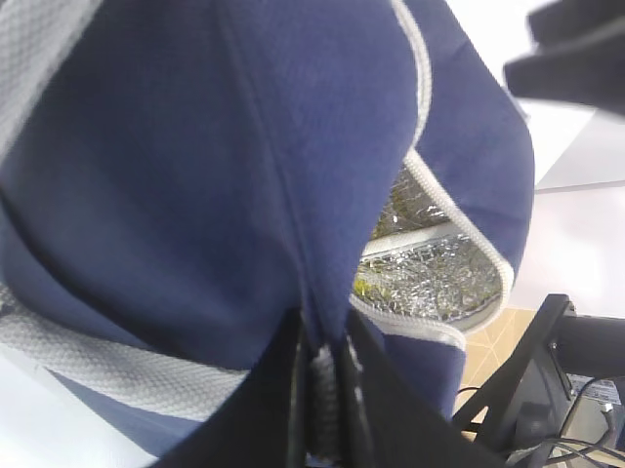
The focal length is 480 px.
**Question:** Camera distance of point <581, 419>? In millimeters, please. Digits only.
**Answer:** 605

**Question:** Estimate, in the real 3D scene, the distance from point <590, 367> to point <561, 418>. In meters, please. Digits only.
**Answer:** 0.094

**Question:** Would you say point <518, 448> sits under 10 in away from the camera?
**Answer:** No

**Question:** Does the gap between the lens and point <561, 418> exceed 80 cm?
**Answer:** No

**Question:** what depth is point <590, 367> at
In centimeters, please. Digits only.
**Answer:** 53.5

